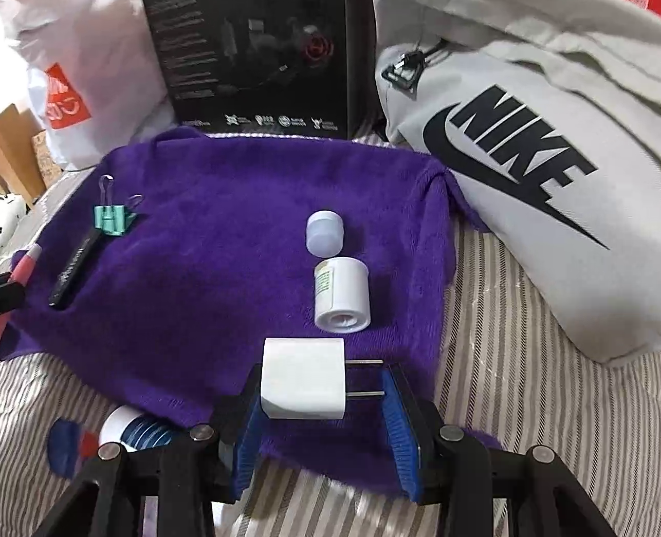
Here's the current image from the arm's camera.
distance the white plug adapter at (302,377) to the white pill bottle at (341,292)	6.3 centimeters
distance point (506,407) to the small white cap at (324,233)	14.7 centimeters
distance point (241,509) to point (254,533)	1.4 centimeters
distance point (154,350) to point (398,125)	24.9 centimeters
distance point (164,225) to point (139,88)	19.3 centimeters
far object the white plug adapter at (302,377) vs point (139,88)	point (139,88)
